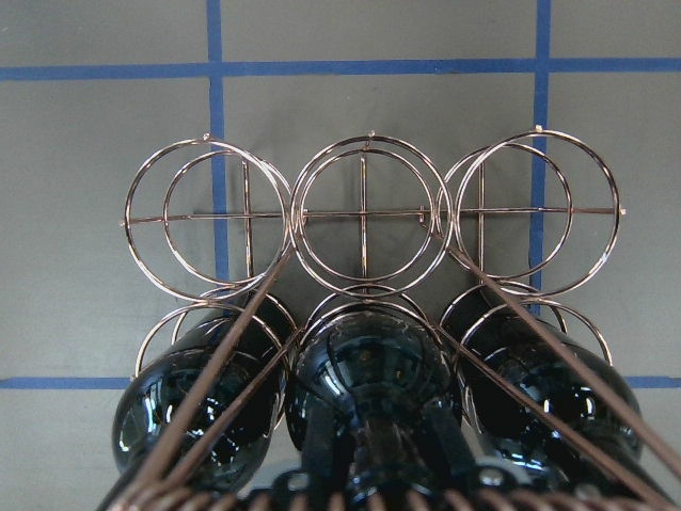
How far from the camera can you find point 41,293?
386 mm

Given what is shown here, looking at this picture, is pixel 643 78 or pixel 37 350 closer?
pixel 643 78

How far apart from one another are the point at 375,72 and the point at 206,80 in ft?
0.405

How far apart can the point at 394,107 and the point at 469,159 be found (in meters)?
0.067

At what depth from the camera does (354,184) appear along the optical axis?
14.43 inches

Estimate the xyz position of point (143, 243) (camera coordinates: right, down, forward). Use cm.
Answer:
(-15.0, -0.9, 37.8)

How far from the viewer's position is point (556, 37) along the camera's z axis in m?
0.350

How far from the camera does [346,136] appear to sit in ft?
1.192

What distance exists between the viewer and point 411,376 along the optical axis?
0.183m

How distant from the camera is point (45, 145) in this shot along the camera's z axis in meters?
0.371

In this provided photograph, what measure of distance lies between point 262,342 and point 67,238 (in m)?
0.209

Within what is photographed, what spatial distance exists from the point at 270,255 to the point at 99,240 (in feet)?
0.431

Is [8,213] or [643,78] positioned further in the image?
[8,213]

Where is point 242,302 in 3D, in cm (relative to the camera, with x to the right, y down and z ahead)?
(-6.6, 3.2, 33.3)

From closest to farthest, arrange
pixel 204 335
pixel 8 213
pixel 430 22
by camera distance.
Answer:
pixel 204 335 < pixel 430 22 < pixel 8 213

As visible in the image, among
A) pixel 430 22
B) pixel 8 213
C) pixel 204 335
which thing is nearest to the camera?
pixel 204 335

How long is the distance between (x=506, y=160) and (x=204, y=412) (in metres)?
0.272

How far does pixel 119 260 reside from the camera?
380 mm

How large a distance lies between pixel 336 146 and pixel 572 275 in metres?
0.203

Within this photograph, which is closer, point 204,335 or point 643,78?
point 204,335

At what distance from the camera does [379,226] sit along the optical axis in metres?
0.370

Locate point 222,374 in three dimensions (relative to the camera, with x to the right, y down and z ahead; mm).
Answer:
(-54, 55, 227)

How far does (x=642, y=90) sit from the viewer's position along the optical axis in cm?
35.3
